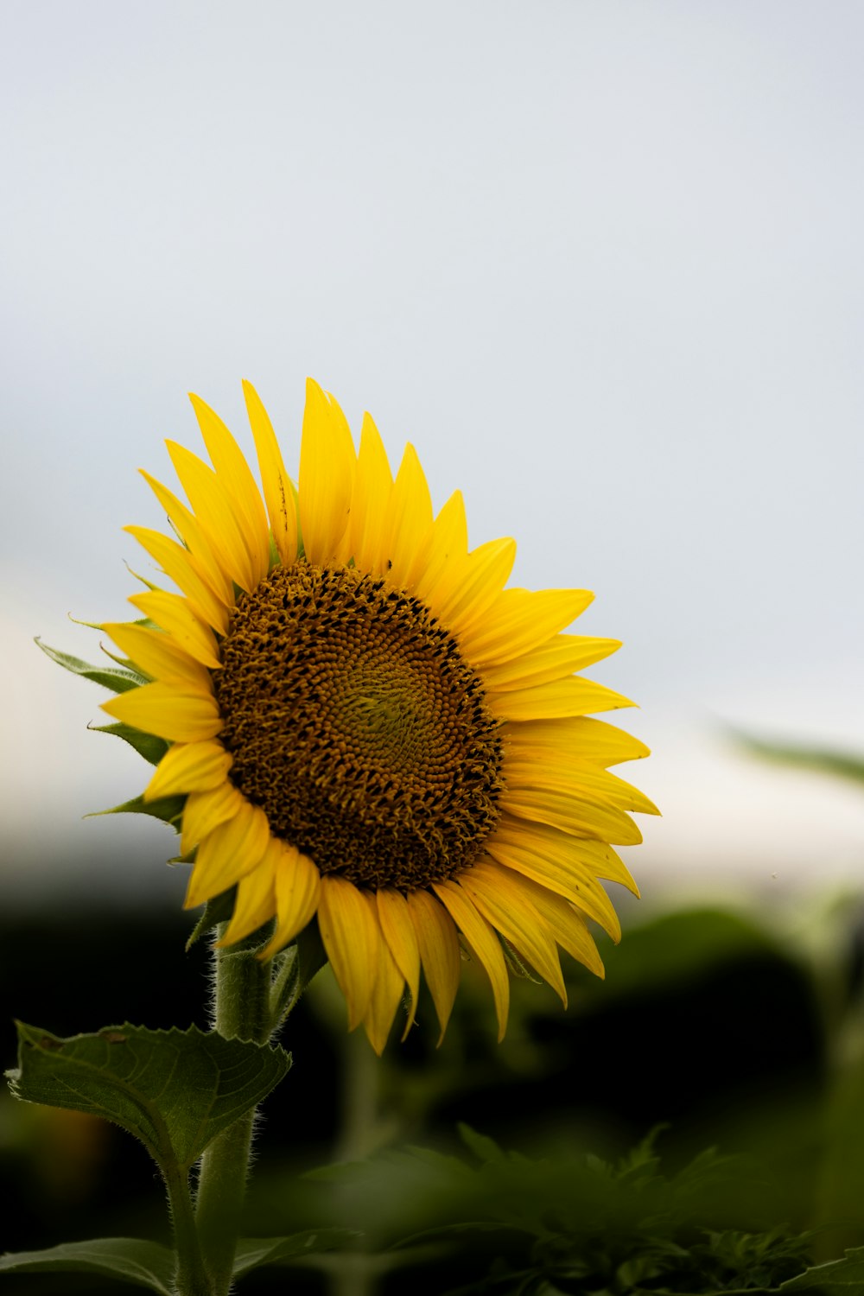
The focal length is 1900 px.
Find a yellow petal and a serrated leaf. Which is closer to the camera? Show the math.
Yellow petal: pixel (236, 485), depth ≈ 48.9 cm
Serrated leaf: pixel (149, 1083), depth ≈ 42.7 cm
Depths: 42.7 < 48.9
Closer to the camera: serrated leaf
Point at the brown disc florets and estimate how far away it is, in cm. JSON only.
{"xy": [359, 727], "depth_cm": 48.6}
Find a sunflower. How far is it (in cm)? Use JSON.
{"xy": [373, 723], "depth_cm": 49.0}
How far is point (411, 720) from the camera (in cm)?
50.3
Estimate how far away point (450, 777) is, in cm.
50.0
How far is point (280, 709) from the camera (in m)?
0.472
